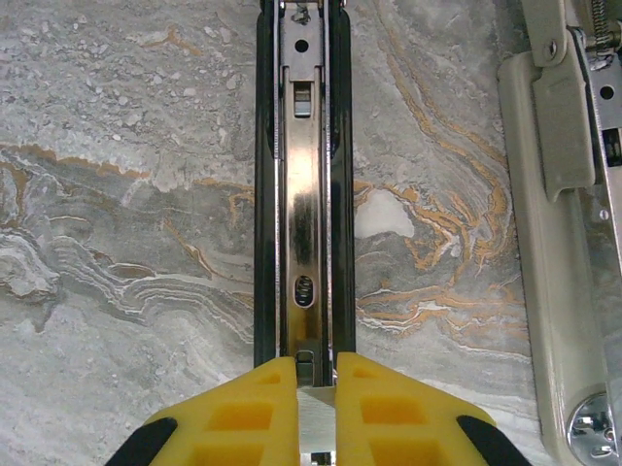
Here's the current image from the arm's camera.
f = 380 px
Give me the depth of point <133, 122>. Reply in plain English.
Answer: The camera is separated from point <133, 122> by 137 mm.
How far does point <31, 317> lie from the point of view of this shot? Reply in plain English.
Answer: The camera sees point <31, 317> at a depth of 142 mm.
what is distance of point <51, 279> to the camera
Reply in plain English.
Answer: Seen from the camera, point <51, 279> lies at a depth of 141 mm.
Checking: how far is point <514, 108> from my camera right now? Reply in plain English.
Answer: Point <514, 108> is at a depth of 127 mm.
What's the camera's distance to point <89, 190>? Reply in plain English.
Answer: In camera coordinates, point <89, 190> has a depth of 139 mm.
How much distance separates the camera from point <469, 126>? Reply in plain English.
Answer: The depth of point <469, 126> is 134 mm.
